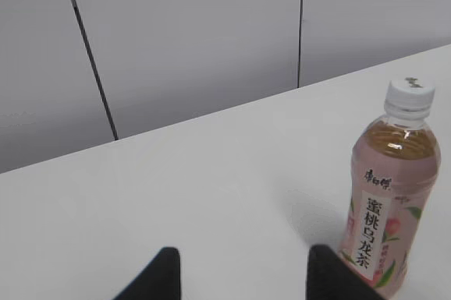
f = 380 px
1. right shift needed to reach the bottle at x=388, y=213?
Yes.
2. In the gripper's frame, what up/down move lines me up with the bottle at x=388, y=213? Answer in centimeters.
Go 7.0 centimeters down.
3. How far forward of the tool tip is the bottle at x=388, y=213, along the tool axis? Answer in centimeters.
Looks like 16.7 centimeters.
